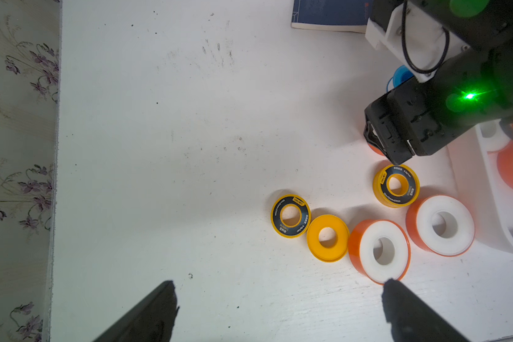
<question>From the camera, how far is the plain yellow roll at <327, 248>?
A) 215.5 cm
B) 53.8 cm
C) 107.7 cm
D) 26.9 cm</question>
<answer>D</answer>
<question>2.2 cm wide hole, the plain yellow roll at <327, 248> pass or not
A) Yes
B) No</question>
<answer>B</answer>
